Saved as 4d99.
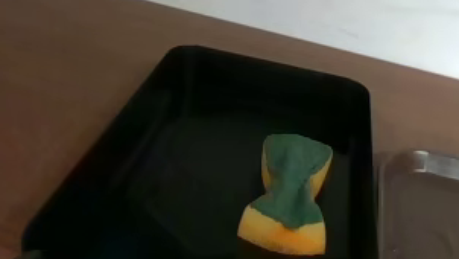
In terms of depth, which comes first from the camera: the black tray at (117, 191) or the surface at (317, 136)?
The black tray at (117, 191)
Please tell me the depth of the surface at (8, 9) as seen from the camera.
Approx. 58.8 centimeters
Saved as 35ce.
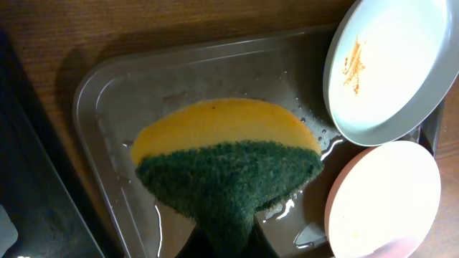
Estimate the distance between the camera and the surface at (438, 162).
Approx. 35.8 centimeters
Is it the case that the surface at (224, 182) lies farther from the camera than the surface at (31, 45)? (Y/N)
N
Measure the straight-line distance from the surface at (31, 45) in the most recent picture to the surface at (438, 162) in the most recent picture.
Approx. 51.9 centimeters
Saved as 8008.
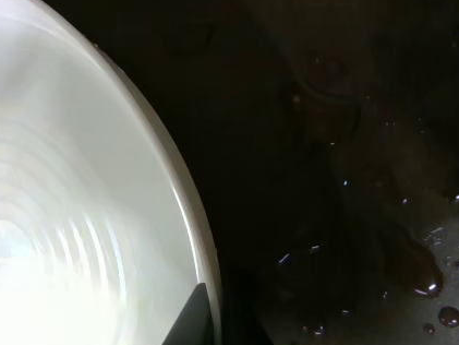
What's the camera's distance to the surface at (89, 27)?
Approx. 10.4 centimeters
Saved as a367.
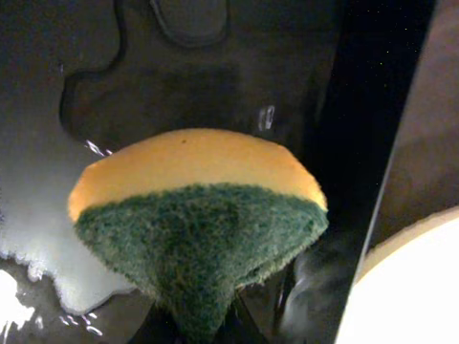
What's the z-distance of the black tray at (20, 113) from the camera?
Approx. 12.6 centimeters
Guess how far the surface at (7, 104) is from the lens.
Approx. 12.4 centimeters
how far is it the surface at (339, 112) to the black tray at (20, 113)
Approx. 13.2 centimeters
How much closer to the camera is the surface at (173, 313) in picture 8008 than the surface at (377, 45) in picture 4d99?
48.7 centimeters
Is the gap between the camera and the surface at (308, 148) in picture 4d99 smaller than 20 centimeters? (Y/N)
N
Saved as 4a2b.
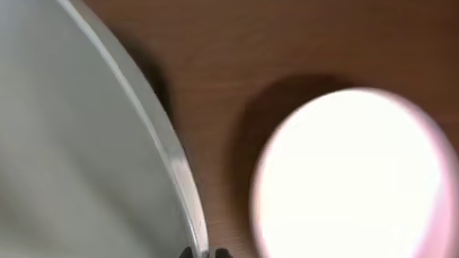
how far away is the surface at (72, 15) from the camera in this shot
Approx. 10.2 centimeters
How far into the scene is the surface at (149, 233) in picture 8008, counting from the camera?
Approx. 10.4 centimeters
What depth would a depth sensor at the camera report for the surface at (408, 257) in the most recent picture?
Approx. 32.1 centimeters
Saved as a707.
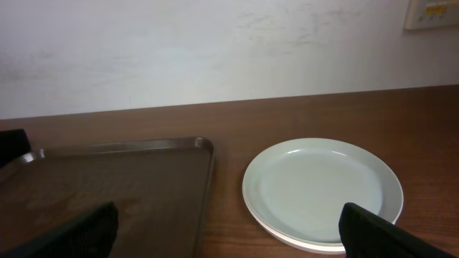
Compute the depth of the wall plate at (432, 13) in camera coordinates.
Approx. 47.9 centimeters
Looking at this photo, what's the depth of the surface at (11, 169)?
Approx. 44.8 centimeters
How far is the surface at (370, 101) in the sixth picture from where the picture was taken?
Approx. 53.6 centimeters
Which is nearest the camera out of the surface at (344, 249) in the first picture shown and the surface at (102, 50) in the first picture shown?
The surface at (344, 249) in the first picture shown
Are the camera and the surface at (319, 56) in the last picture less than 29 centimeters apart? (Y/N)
N
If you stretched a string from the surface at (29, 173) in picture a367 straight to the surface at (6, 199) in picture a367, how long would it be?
Approx. 1.9 centimeters
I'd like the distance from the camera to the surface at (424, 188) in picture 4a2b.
Approx. 33.6 centimeters
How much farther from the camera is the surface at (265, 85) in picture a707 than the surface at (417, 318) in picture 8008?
51.5 centimeters
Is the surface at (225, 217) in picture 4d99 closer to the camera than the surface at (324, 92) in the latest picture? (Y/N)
Y
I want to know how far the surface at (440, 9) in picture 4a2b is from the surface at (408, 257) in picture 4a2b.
Approx. 24.7 centimeters
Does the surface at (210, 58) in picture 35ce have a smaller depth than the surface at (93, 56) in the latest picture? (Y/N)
Y
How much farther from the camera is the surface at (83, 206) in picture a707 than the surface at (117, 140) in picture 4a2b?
23.6 centimeters
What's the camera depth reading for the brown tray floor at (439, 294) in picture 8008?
Approx. 8.1 centimeters
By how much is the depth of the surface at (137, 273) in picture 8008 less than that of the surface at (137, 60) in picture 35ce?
8.3 centimeters
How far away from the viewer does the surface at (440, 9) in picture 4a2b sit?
Approx. 38.3 centimeters
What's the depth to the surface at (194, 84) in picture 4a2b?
Approx. 29.5 centimeters
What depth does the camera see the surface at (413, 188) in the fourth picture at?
Approx. 14.4 centimeters
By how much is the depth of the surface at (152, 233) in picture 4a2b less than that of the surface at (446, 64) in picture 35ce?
16.9 centimeters
